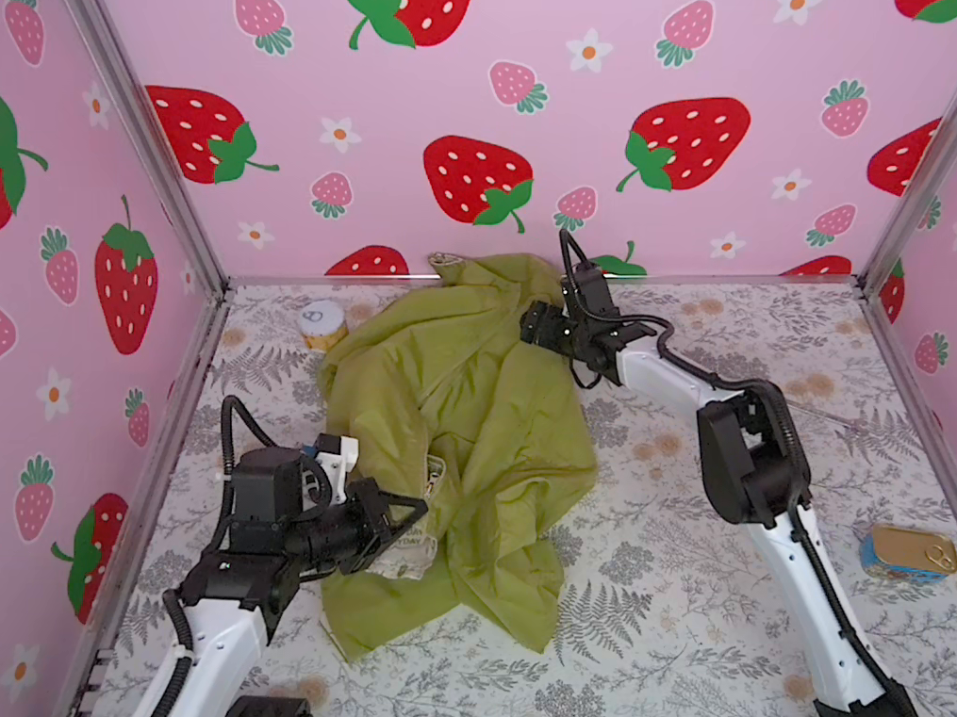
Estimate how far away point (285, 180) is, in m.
1.11
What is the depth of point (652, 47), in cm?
95.3
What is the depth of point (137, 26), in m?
0.92
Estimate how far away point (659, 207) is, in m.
1.16
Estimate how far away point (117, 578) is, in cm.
95.1
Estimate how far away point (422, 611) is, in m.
0.84
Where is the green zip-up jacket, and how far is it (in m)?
(454, 388), 1.052 m
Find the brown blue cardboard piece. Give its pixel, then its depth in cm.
(913, 555), 88.0 cm
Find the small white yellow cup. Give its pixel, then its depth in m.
(321, 323), 1.112 m
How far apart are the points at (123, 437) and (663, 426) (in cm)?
79.8
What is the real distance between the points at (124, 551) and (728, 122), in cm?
108.2
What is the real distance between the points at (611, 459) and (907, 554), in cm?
39.5
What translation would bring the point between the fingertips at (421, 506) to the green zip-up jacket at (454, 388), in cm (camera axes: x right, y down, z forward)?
1.9, -12.2, 24.9
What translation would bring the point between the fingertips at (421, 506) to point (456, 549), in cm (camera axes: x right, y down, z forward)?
3.5, 7.3, 7.7
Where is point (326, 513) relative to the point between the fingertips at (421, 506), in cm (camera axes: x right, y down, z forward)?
-8.6, -1.4, -9.3
